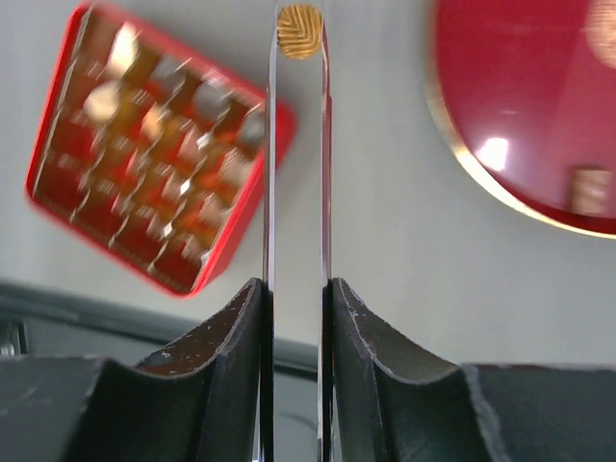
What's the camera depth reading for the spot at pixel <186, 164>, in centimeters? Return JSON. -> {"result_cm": 33.6}
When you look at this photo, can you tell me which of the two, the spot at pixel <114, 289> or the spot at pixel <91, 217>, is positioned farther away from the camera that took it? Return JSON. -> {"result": "spot at pixel <114, 289>"}
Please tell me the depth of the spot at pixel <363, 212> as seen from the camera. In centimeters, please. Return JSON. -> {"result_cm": 33.0}
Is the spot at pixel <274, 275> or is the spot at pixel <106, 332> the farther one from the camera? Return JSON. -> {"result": "spot at pixel <106, 332>"}
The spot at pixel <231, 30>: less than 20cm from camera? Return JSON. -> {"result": false}
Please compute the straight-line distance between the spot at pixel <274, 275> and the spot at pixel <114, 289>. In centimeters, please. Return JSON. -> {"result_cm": 18.8}
